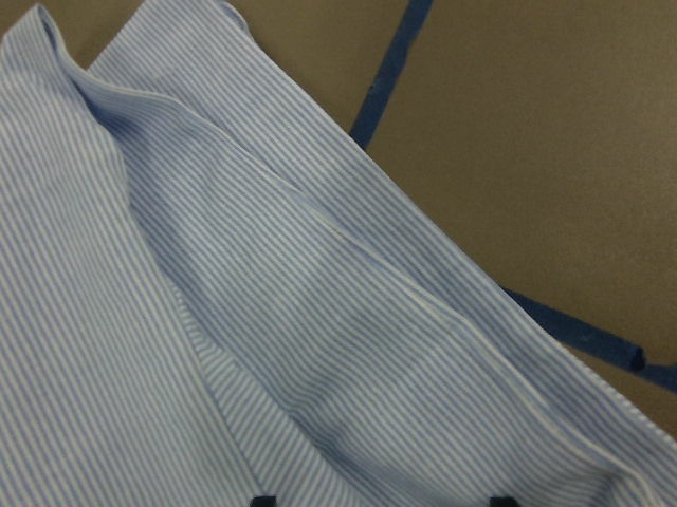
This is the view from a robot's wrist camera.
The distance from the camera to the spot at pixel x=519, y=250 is 179 mm.
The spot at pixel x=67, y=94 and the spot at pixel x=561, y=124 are 192 mm apart.
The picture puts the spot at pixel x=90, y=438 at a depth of 163 mm.
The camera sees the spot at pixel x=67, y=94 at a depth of 194 mm.
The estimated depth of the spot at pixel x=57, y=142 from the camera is 188 mm.
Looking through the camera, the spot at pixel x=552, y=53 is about 188 mm away.
